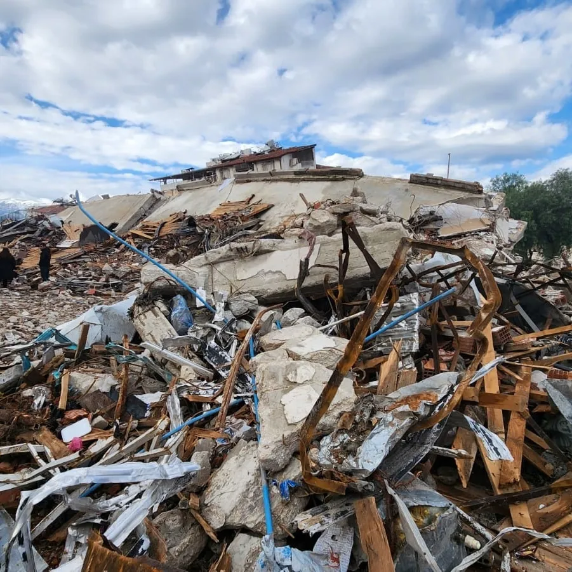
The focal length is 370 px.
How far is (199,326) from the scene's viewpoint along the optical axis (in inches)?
163

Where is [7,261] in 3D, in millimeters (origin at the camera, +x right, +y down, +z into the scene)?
(-6827, -592, 8969)

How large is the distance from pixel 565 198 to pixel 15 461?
2407cm

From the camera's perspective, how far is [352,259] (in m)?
4.79

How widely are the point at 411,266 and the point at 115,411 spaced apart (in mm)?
3869

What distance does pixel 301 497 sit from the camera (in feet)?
6.73

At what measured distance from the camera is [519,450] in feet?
8.32

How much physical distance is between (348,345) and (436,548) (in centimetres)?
124

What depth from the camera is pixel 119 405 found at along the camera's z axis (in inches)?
122

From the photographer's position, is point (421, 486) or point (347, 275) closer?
point (421, 486)

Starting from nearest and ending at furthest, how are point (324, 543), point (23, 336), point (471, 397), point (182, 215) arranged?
point (324, 543) < point (471, 397) < point (23, 336) < point (182, 215)

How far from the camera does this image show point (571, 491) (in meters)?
2.34

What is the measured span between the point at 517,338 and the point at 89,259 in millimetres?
11238

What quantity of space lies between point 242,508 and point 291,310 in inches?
101

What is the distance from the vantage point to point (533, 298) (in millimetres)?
4629

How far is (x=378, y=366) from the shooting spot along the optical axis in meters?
3.32

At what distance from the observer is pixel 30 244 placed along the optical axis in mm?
13180

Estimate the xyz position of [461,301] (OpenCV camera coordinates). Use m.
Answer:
(1.98, 0.18, 4.11)

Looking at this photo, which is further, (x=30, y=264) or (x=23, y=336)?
(x=30, y=264)

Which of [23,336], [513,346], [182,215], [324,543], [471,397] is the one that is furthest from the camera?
[182,215]

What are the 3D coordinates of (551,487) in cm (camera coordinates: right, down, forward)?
(172, 131, 236)

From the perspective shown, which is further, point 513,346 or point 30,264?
point 30,264

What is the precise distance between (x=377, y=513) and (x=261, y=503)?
0.71m
